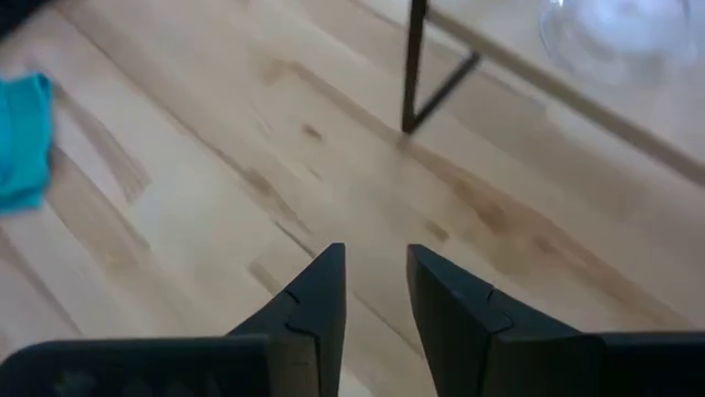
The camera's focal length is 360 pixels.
Horizontally speaking, does the teal folded cloth at [22, 131] need to move left or right to be in the middle of the image?
Answer:
Right.
Is the gripper located left or right of the thin black shelf post at [413, 66] in the camera view?
Answer:
Left.
Which direction in the image, down or up, should the thin black shelf post at [413, 66] be moved toward the teal folded cloth at [22, 131]?
Answer:
Down.
With respect to the thin black shelf post at [413, 66], where is the teal folded cloth at [22, 131] in depth from the camera: closer or farther?
Answer:
Farther.
